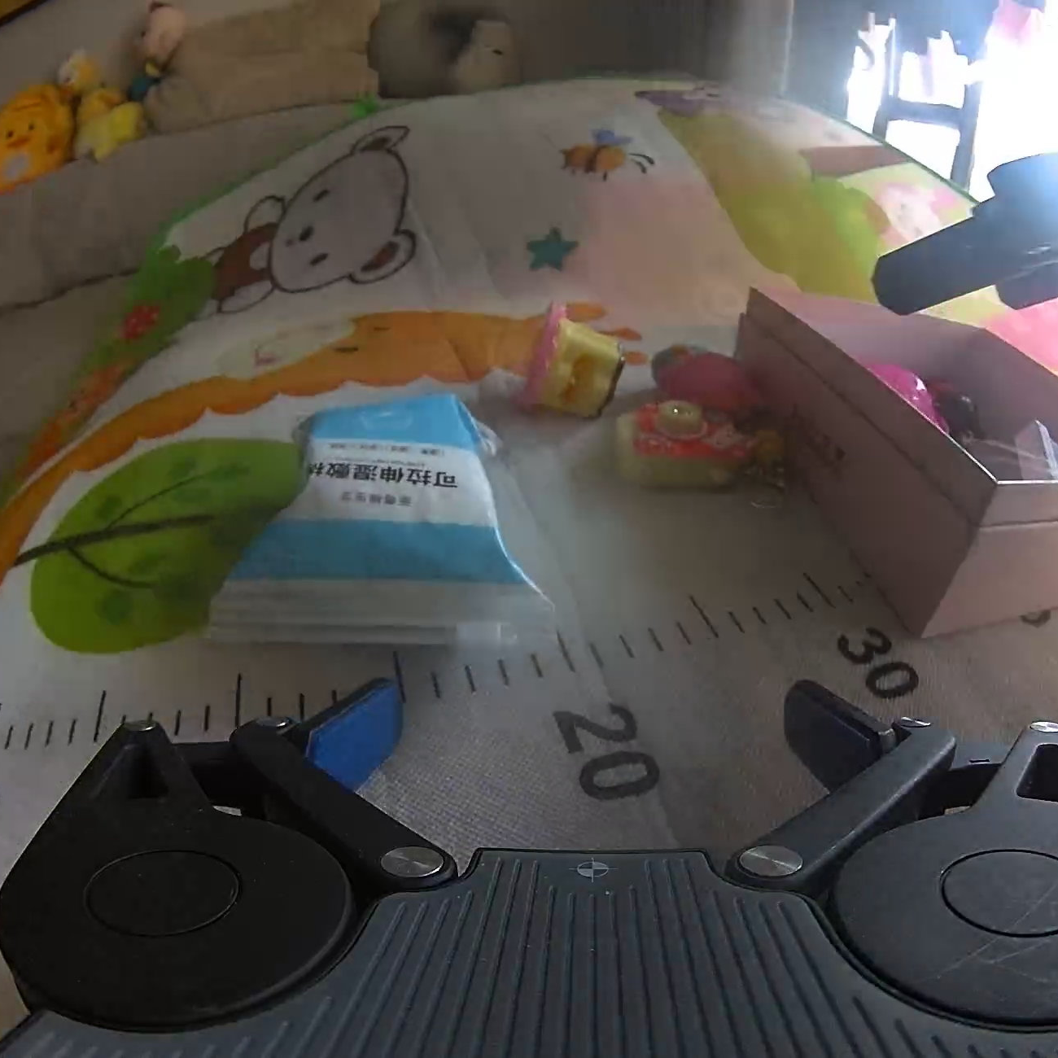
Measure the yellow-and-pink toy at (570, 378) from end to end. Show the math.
Real span ≈ 4.6 cm
Endpoints: (559, 414), (588, 327)
Span in the image = √((588 − 559)² + (414 − 327)²) = 92 px
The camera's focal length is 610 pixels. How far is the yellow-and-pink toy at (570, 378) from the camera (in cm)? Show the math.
Depth = focal length × real span / span in the image = 610 × 4.6 / 92 = 30.5 cm
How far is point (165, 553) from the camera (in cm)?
19.7
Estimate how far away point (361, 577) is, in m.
0.158
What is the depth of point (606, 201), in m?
0.475
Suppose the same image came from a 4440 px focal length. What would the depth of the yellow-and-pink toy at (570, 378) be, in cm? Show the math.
Depth = focal length × real span / span in the image = 4440 × 4.6 / 92 = 222.0 cm
